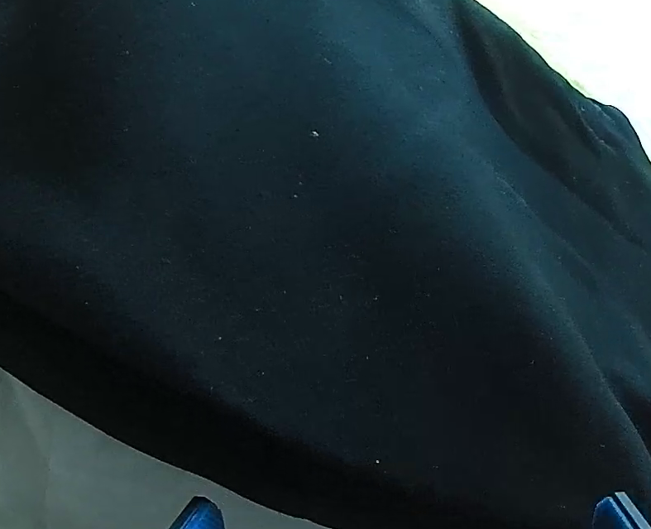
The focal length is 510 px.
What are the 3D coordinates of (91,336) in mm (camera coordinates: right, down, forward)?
(-48, 12, 95)

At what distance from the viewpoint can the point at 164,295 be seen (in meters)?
0.101

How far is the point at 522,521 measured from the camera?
0.134 meters

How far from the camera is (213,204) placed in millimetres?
111

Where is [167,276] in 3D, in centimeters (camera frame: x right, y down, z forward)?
(-3.3, 0.1, 10.3)

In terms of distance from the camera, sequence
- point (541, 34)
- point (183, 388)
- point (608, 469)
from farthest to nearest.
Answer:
1. point (541, 34)
2. point (608, 469)
3. point (183, 388)

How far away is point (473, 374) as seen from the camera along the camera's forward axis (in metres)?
0.128

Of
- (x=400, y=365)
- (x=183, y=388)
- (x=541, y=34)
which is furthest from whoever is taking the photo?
(x=541, y=34)

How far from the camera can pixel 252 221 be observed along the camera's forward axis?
114 mm

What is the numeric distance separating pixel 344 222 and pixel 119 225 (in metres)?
0.052

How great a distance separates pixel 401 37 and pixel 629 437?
161mm

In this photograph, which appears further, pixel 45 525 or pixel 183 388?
pixel 45 525

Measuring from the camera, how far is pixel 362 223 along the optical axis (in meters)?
0.123

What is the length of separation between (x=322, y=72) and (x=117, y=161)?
6.2 cm

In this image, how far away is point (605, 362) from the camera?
7.03 inches

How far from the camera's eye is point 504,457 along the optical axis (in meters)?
0.130

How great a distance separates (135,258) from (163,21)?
6.7 centimetres

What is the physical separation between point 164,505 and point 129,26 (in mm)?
130

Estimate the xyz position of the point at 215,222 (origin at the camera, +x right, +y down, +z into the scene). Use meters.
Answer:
(-0.024, -0.010, 0.110)

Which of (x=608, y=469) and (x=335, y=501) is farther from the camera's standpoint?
(x=608, y=469)

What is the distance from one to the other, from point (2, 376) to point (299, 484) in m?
0.079

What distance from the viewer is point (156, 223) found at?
0.105 metres

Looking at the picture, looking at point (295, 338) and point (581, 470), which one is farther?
point (581, 470)
